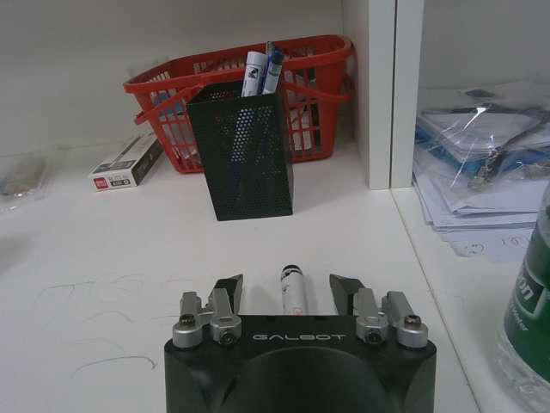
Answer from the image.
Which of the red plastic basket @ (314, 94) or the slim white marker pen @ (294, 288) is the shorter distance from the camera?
the slim white marker pen
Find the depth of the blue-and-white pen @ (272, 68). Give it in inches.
9.5 in
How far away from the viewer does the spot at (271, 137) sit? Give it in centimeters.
26.9 cm
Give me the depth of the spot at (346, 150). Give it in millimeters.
405 mm
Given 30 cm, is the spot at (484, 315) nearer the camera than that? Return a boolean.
true
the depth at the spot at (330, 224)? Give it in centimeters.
28.4 cm
